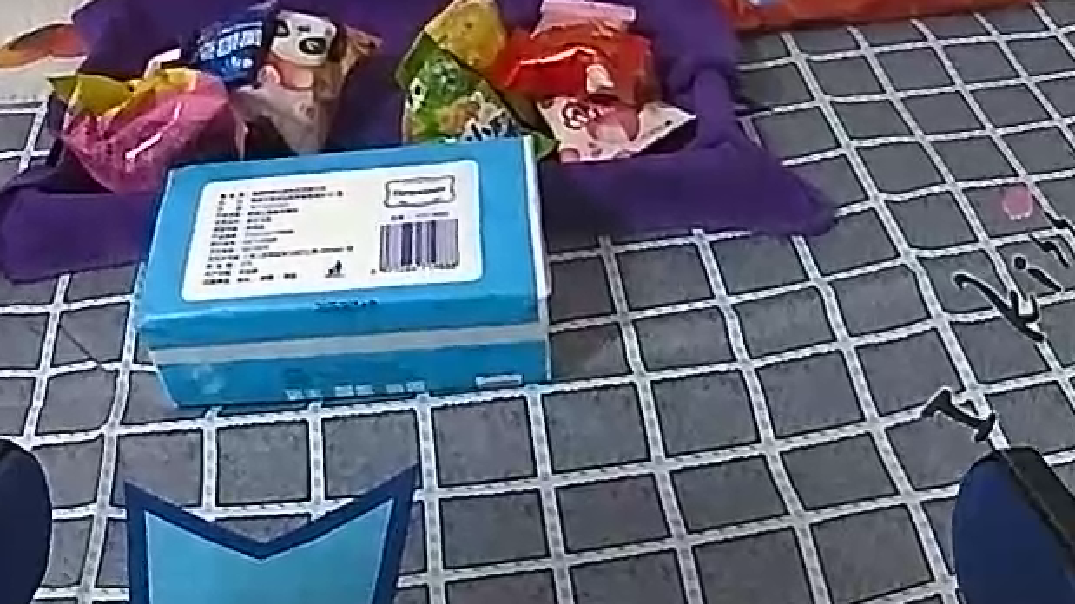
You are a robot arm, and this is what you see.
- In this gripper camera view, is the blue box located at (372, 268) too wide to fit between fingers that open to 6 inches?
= No
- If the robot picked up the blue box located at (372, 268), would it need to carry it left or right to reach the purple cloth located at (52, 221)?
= left
